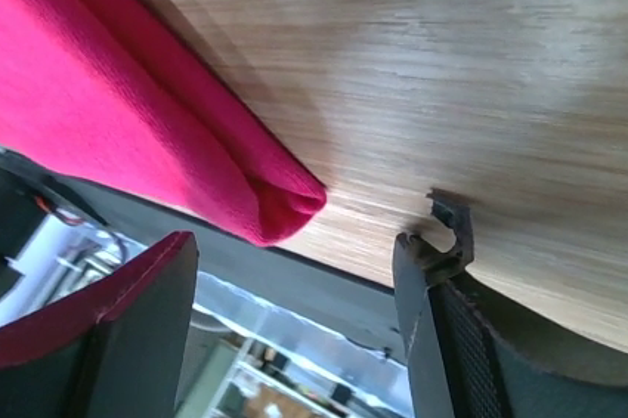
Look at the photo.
Determine the left-right offset of the cloth seen at (25, 80) from the fingertips. Report lengths in centimetres. Reply in plain English. To line the gripper up with the cloth seen at (25, 80), it needs to move 7.0 centimetres to the left.
Would moving the gripper 2 centimetres in its pointing direction leave it still before the cloth seen at (25, 80)? yes
